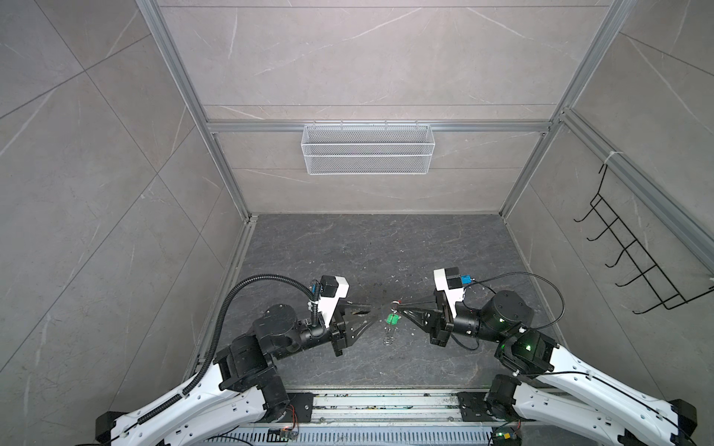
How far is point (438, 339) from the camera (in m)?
0.513
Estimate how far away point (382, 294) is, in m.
0.983
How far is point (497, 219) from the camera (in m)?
1.257
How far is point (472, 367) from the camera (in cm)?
82.1
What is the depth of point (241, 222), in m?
1.254
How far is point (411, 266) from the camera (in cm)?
105.6
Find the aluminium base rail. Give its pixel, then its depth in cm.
(397, 408), 76.4 cm
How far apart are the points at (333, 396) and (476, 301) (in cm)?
57.0
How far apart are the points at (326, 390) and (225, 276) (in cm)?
60.9
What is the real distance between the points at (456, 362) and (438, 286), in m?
0.469
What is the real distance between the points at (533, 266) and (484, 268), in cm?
22.2
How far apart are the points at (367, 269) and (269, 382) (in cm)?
50.9
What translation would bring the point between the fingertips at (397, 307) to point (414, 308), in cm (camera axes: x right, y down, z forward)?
3.1, -0.2, -1.7
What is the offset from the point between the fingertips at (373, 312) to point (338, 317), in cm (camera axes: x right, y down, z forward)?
-6.8, -0.6, -5.6
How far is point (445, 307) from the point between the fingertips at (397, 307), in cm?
9.5
